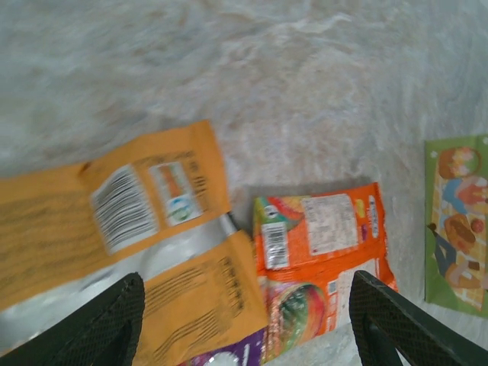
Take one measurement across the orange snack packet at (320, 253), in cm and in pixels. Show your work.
Actual size ≈ 12.2 cm
Edges: (313, 195), (330, 330)
Size in the image = √((330 − 313)² + (330 − 195)²) = 136 px
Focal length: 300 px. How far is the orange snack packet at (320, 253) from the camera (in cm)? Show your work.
Distance from the camera = focal length × actual size / size in the image = 300 × 12.2 / 136 = 26.9 cm
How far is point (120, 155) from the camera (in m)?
0.179
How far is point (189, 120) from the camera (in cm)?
23.0
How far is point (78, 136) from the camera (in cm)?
19.1
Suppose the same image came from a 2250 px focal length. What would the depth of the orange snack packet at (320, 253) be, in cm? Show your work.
Distance from the camera = focal length × actual size / size in the image = 2250 × 12.2 / 136 = 201.8 cm
